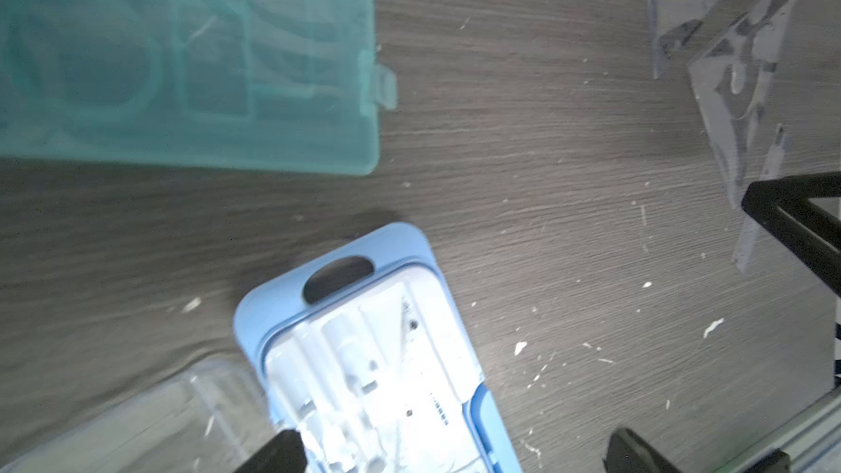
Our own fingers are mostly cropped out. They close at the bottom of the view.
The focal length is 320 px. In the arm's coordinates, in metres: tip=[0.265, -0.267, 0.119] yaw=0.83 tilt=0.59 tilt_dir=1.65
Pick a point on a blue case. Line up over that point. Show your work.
Blue case: at (276, 324)
Going straight down, the gripper lands at: (380, 364)
Error right in the image ≈ -0.049 m
Error up in the image ≈ 0.024 m
Image right, in the arm's axes = (cos(yaw), sin(yaw)) = (cos(0.83), sin(0.83)) = (0.675, 0.738)
Image up, in the arm's axes = (-sin(yaw), cos(yaw)) = (-0.738, 0.675)
Move = error right × image right + error up × image up = -0.049 × (0.675, 0.738) + 0.024 × (-0.738, 0.675) = (-0.051, -0.020) m
New position = tip + move = (0.265, -0.267) + (-0.051, -0.020) = (0.214, -0.287) m
Length of the move = √((-0.051)² + (-0.020)²) = 0.055 m
Lined up already (within 0.02 m)? 0.055 ≥ 0.02, so no
